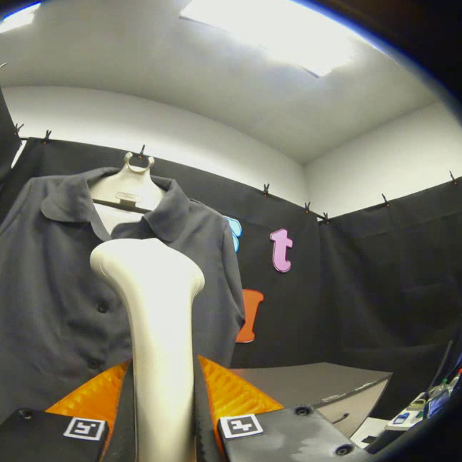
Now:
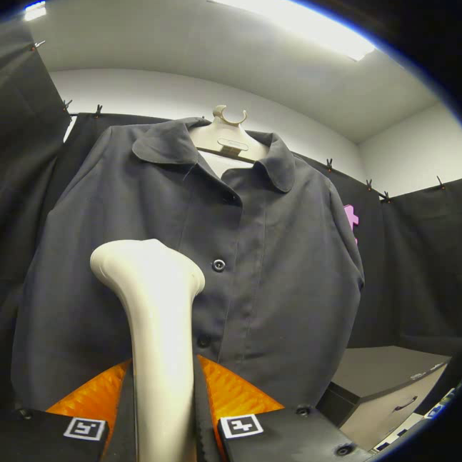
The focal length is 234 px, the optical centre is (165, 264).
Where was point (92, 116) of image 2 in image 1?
[40, 142]
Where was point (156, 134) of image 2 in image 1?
[64, 190]
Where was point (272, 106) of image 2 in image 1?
[219, 130]
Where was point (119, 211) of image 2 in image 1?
[28, 262]
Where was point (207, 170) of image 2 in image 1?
[96, 227]
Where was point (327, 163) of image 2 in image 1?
[264, 189]
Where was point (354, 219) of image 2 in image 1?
[287, 243]
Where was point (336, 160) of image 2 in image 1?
[275, 184]
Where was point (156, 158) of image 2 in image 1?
[59, 216]
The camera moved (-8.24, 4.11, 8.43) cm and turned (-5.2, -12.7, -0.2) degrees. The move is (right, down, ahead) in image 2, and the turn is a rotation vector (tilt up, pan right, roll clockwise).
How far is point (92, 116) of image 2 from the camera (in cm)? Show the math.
In image 1: (40, 142)
Lens distortion: too large to triangulate
Depth by eye ≈ 112.4 cm
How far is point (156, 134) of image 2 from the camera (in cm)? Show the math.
In image 1: (64, 190)
Lens distortion: too large to triangulate
Depth by eye ≈ 31.4 cm
